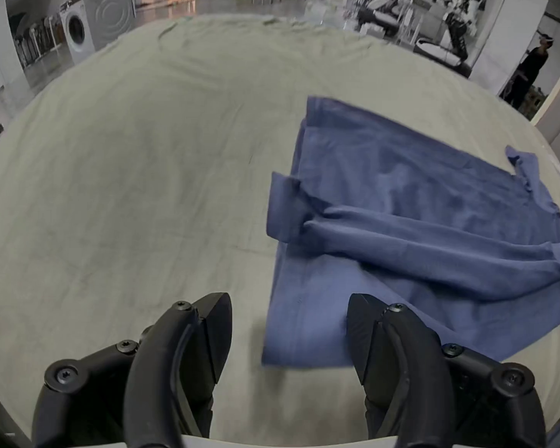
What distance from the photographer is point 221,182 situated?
187 mm

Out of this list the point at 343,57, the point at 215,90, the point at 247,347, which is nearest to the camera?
the point at 247,347

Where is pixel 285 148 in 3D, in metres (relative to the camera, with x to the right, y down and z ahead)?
(0.005, -0.075, 0.211)

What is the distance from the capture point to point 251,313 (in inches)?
5.57

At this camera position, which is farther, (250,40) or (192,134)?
(250,40)

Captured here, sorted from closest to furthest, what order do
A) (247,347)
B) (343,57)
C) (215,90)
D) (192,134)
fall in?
1. (247,347)
2. (192,134)
3. (215,90)
4. (343,57)

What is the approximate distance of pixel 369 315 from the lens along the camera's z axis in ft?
0.29

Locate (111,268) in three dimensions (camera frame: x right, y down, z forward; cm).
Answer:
(-13.5, 3.9, 14.2)

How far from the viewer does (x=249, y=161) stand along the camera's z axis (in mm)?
200

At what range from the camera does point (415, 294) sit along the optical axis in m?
0.15

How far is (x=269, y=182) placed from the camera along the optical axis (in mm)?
190

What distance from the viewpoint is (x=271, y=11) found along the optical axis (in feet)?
8.32

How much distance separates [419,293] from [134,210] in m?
0.25

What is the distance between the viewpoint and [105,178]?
17.8cm

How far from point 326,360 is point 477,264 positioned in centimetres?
16.0

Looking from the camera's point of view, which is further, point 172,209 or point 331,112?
point 331,112

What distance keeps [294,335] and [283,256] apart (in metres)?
0.06

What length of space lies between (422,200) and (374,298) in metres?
0.14

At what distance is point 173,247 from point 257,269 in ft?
0.22

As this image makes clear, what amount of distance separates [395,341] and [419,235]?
4.84 inches

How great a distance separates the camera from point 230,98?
247 mm

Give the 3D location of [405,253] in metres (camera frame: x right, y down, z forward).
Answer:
(0.097, 0.025, 0.151)

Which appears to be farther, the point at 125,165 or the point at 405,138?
the point at 405,138
